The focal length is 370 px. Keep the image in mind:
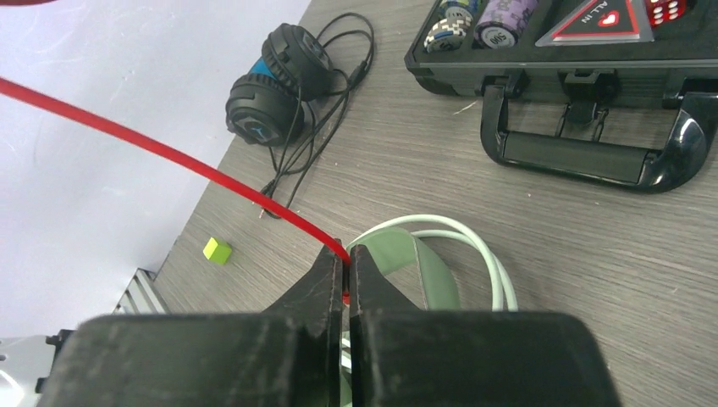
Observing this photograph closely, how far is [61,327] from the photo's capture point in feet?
2.039

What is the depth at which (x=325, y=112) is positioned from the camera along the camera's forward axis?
0.495 meters

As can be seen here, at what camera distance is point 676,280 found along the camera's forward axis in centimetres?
20.4

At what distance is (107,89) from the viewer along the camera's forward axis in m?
0.578

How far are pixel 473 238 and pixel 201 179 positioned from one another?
1.973 ft

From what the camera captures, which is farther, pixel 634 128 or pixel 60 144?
pixel 60 144

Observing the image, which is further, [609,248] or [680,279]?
[609,248]

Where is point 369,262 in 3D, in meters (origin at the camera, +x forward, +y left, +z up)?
(0.118, -0.005, -0.017)

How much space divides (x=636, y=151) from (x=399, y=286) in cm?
19.2

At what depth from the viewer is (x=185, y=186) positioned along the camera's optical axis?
0.696 metres

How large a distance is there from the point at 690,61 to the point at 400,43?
30.9 centimetres

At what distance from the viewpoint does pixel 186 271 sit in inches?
22.12

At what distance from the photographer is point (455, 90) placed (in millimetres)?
338

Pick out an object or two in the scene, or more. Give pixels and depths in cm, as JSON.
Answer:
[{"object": "black headphones", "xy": [276, 80], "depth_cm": 45.9}]

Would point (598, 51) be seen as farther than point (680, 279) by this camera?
Yes

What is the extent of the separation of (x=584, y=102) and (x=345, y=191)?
0.238 m

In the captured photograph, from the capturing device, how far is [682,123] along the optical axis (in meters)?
0.199

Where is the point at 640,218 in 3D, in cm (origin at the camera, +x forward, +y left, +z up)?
(22.6, -17.8, -0.6)
